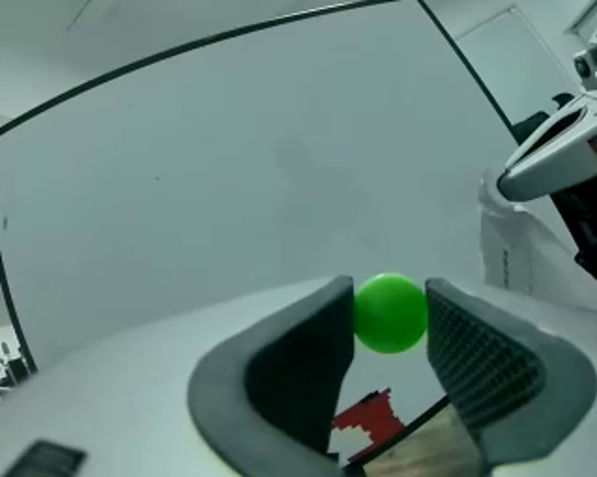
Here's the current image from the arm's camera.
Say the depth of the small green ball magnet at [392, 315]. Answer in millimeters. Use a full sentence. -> The camera is separated from the small green ball magnet at [392, 315] by 126 millimeters.
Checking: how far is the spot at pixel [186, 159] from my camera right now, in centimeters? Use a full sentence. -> In camera coordinates, the spot at pixel [186, 159] has a depth of 50.9 centimeters.
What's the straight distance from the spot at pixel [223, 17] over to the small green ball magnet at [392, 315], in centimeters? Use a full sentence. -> The distance separating the spot at pixel [223, 17] and the small green ball magnet at [392, 315] is roughly 330.0 centimeters.
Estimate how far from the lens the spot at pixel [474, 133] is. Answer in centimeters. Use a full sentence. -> The spot at pixel [474, 133] is at a depth of 51.7 centimeters.
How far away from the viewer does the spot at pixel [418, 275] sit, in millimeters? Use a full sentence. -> Along the camera's viewing axis, the spot at pixel [418, 275] is 498 millimeters out.
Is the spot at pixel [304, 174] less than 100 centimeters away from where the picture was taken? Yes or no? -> Yes
